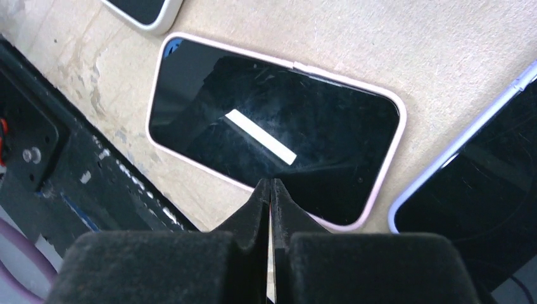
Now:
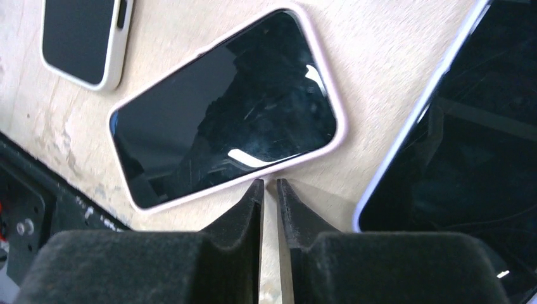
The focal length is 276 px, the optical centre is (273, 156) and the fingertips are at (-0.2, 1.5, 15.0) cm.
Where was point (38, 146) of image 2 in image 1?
[60, 75]
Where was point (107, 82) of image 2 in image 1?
[160, 23]
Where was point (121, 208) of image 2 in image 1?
[140, 156]
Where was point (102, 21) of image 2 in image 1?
out of view
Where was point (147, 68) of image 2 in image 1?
[204, 20]
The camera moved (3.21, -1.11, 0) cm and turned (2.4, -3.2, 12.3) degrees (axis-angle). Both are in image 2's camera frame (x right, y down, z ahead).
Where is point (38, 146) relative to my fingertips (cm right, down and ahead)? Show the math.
In image 1: (60, 75)
Lens distortion: small
Without the rotation = (60, 75) rotated by (-2.4, 3.2, -12.3) degrees = (75, 133)
Disparity in x = 75 - 38 = 37 px
Pixels from centre = 75 - 273 = -198 px
Depth = (focal length * move right - pixels from centre * move ahead) / disparity = (276 * 3.21 - (-198) * 0) / 37 = (885.96 - 0) / 37 = 885.96 / 37 = 23.9 cm
Right of the camera: about -20.7 cm
Down from the camera: about -0.9 cm
From the fingertips = (right, down, depth) - fingertips = (-20.7, -0.9, 23.9) - (-0.2, 1.5, 15.0) = (-20.5, -2.4, 8.9) cm
If I closed now, would that point be between the fingertips? no
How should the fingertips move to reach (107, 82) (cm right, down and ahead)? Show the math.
In image 1: (160, 23)
Lens distortion: small
Without the rotation = (160, 23) rotated by (-2.4, 3.2, -12.3) degrees = (156, 64)
Disparity in x = 156 - 107 = 49 px
Pixels from centre = 156 - 273 = -117 px
Depth = (focal length * move right - pixels from centre * move ahead) / disparity = (276 * 3.21 - (-117) * 0) / 49 = (885.96 - 0) / 49 = 885.96 / 49 = 18.1 cm
Right of the camera: about -11.1 cm
Down from the camera: about -5.0 cm
From the fingertips = (right, down, depth) - fingertips = (-11.1, -5.0, 18.1) - (-0.2, 1.5, 15.0) = (-10.9, -6.5, 3.1) cm
If I closed now, would that point be between the fingertips? no
